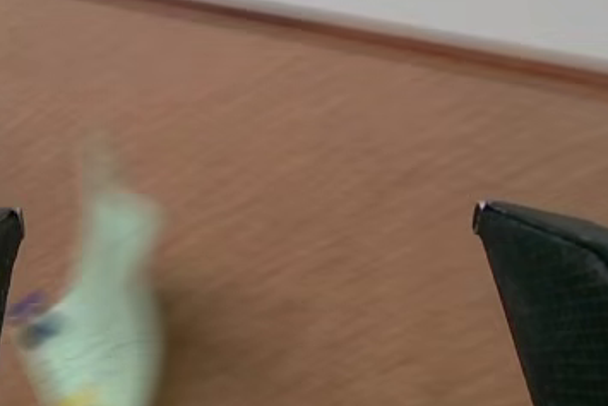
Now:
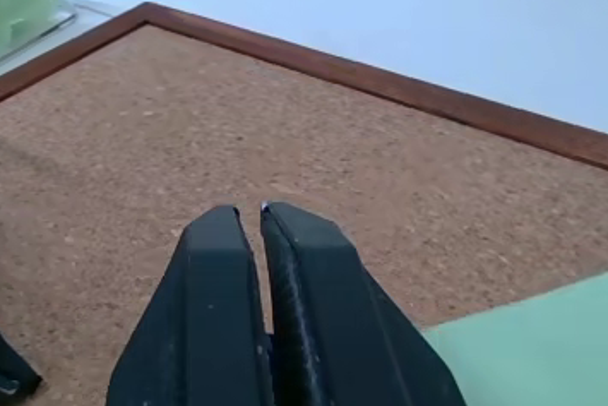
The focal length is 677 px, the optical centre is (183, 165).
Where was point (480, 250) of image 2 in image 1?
[237, 102]
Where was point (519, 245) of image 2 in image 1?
[264, 96]
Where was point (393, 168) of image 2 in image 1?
[184, 59]
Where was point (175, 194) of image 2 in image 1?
[22, 92]
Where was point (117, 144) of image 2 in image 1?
out of view
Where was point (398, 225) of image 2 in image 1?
[183, 93]
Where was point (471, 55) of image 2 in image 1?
out of view
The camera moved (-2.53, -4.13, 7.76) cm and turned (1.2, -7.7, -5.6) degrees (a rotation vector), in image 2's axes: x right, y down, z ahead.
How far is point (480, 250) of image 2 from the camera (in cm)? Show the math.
Match in image 1: (237, 102)
Lens distortion: small
With the camera's turn undone = (237, 102) rotated by (-1.2, 7.7, 5.6) degrees = (335, 125)
Disparity in x = 335 - 480 = -145 px
Pixels from centre = 335 - 183 = 152 px
Depth = (focal length × move right - pixels from centre × move ahead) / disparity = (677 × (-2.53) - 152 × 7.76) / (-145) = (-1712.81 - 1179.52) / (-145) = -2892.33 / (-145) = 19.9 cm
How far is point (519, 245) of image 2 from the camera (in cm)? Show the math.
Match in image 1: (264, 96)
Lens distortion: small
With the camera's turn undone = (264, 96) rotated by (-1.2, 7.7, 5.6) degrees = (364, 122)
Disparity in x = 364 - 519 = -155 px
Pixels from centre = 364 - 183 = 181 px
Depth = (focal length × move right - pixels from centre × move ahead) / disparity = (677 × (-2.53) - 181 × 7.76) / (-155) = (-1712.81 - 1404.56) / (-155) = -3117.37 / (-155) = 20.1 cm
